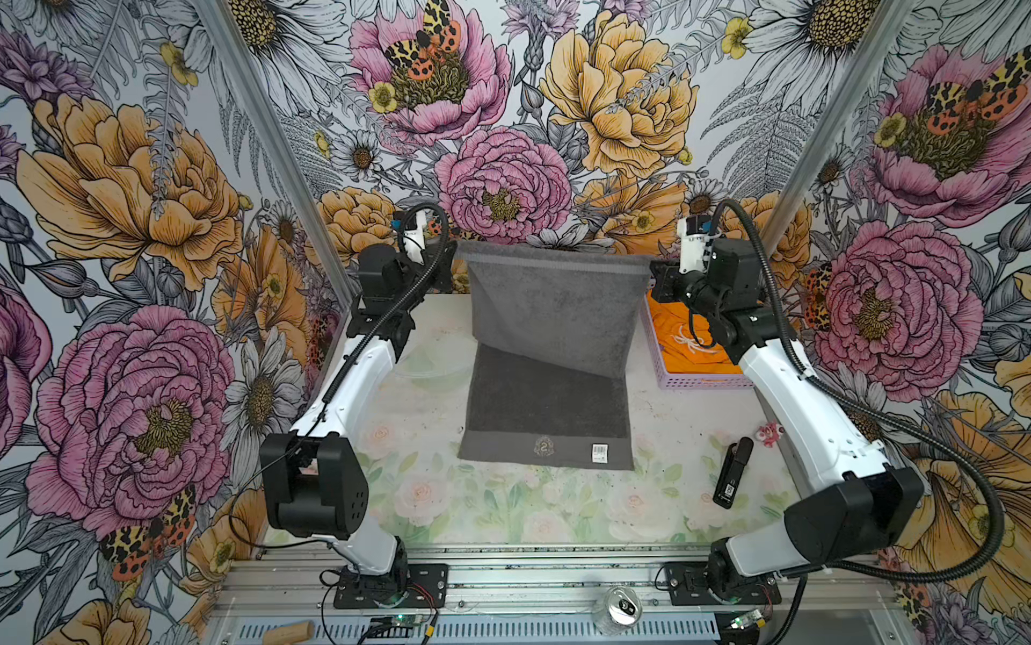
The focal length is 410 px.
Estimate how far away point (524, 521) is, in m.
0.829
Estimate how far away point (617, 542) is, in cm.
81.2
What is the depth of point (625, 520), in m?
0.834
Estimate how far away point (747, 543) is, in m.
0.617
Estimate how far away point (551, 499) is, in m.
0.862
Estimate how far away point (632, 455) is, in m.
0.920
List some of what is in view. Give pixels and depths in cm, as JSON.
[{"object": "aluminium rail frame", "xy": [611, 593], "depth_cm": 63.3}]
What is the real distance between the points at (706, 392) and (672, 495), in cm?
29.2
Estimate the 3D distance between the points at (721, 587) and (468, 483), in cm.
50.7
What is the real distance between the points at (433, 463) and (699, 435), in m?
0.615
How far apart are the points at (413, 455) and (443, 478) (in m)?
0.091
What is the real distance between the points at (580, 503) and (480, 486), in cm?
21.6
